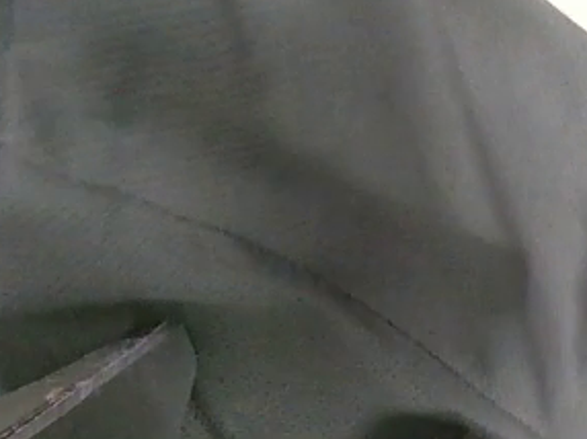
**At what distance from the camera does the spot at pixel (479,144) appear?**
Around 156 mm

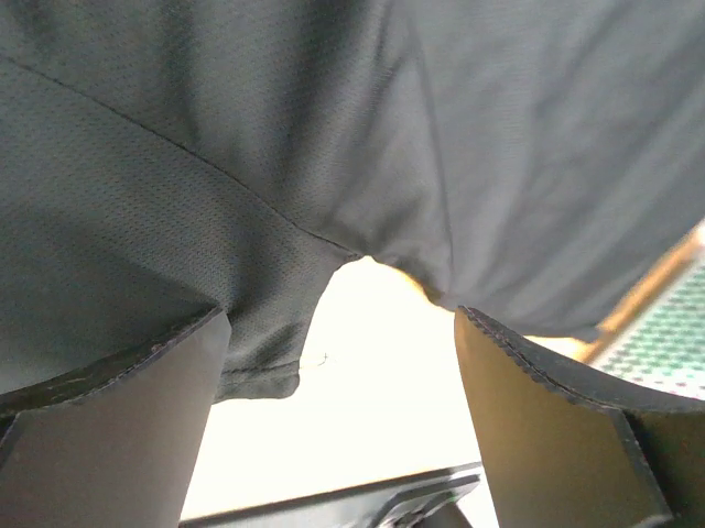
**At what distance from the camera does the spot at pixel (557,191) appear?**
Around 224 mm

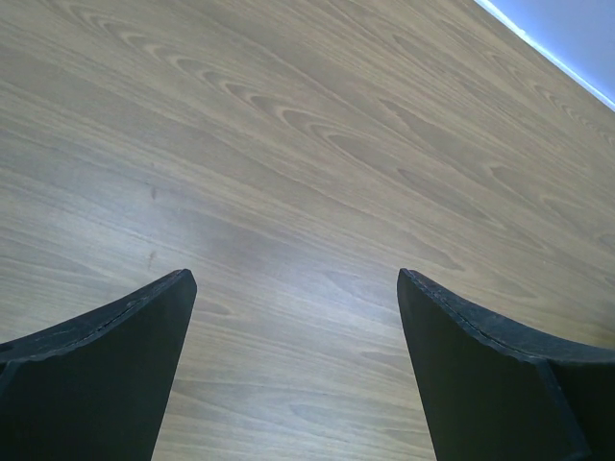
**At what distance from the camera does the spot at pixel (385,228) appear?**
Around 430 mm

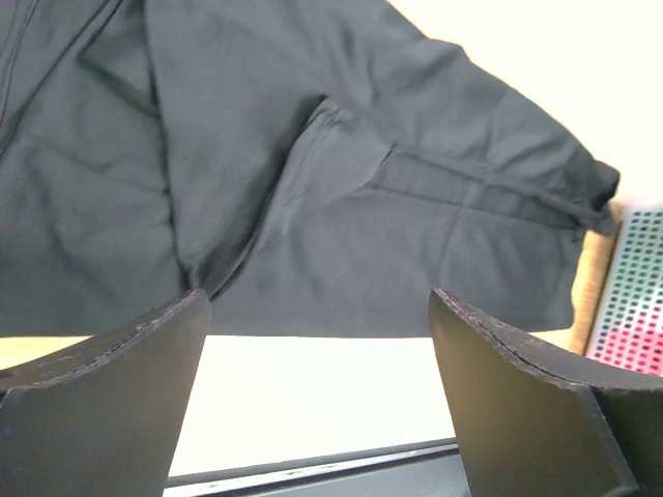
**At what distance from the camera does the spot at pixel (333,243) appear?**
Around 272 mm

